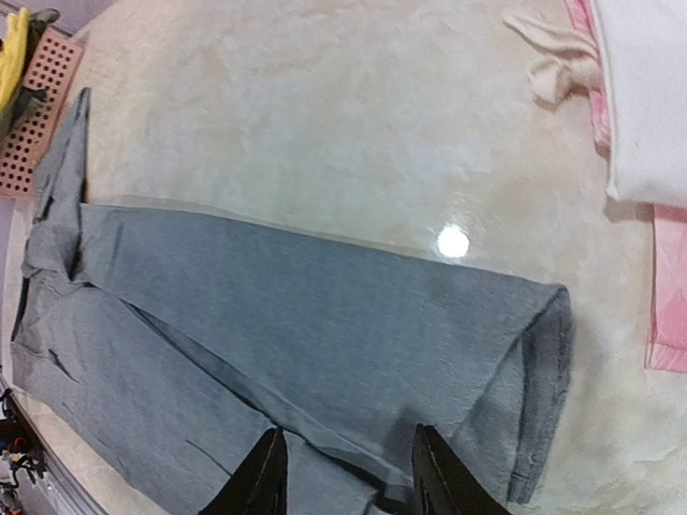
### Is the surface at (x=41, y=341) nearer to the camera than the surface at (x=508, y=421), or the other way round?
The surface at (x=508, y=421) is nearer.

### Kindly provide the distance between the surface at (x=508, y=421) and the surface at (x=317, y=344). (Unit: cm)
Estimated: 10.7 cm.

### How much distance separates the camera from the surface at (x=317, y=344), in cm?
19.6 cm or so.

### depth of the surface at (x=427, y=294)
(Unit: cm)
I'd estimate 17.6 cm.

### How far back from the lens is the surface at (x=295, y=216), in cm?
The surface at (x=295, y=216) sits about 21.7 cm away.

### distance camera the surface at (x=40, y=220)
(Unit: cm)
It's roughly 37.6 cm from the lens.

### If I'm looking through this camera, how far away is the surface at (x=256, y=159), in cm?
Depth: 23.6 cm.

